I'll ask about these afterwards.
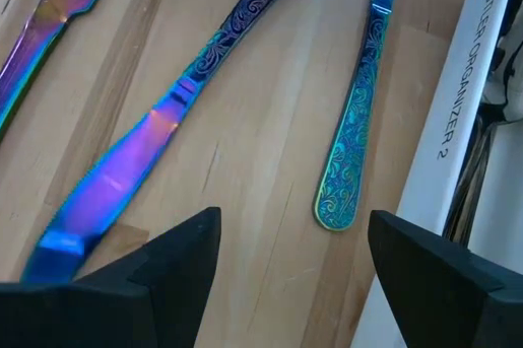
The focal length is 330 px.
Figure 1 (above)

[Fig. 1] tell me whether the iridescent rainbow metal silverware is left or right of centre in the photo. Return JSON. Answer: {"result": "left"}
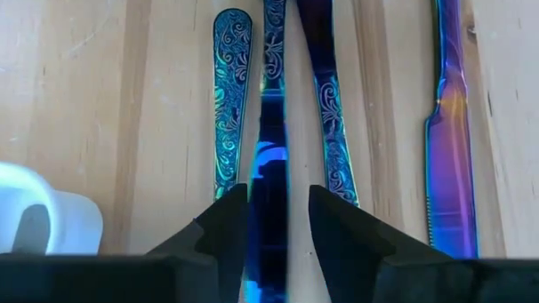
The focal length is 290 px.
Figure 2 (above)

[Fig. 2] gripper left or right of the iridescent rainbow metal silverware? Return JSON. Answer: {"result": "left"}
